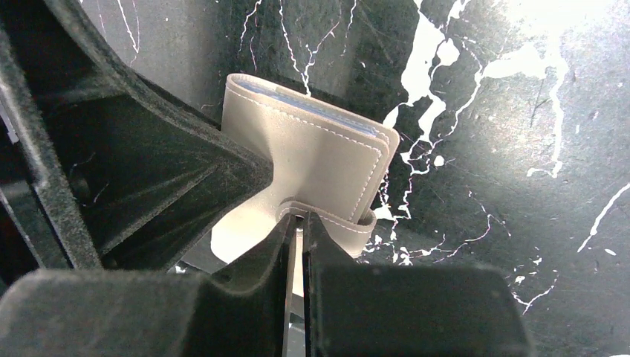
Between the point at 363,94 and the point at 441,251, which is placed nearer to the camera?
the point at 363,94

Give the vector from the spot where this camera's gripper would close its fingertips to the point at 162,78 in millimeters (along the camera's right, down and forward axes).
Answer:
(-69, -70, 12)

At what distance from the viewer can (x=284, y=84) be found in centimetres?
14.2

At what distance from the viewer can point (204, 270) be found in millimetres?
235

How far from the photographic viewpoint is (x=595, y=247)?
0.439ft

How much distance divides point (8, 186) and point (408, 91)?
0.121 meters

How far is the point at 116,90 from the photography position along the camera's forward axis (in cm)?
7.3

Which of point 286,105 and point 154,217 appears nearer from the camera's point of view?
point 154,217

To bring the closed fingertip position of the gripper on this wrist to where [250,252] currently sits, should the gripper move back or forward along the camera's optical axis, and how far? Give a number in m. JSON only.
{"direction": "back", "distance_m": 0.054}

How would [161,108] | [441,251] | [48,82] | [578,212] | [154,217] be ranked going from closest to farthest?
[48,82]
[161,108]
[154,217]
[578,212]
[441,251]

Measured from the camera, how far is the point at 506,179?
13.1cm

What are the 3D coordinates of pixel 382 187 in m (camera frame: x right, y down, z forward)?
(0.031, 0.002, 0.152)

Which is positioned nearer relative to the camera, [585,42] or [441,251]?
[585,42]

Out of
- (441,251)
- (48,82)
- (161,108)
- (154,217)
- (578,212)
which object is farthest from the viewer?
(441,251)

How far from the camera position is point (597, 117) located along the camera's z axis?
4.36 inches

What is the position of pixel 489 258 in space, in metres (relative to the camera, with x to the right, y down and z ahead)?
(0.083, 0.036, 0.152)

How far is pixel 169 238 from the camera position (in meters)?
0.112

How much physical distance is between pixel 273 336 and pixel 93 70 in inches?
2.97

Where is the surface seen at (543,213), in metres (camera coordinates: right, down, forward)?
(0.095, 0.013, 0.133)

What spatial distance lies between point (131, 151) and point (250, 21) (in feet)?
0.250

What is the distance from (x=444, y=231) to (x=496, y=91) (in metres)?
0.068

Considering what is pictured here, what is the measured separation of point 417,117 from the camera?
0.131 metres

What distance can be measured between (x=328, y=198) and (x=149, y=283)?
113mm

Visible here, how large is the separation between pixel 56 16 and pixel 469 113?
12.5 cm

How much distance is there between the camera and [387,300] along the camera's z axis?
1.24 inches

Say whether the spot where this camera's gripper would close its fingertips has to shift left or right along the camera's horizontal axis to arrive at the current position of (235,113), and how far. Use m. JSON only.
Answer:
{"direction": "left", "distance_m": 0.026}

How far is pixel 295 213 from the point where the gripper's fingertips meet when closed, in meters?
0.003
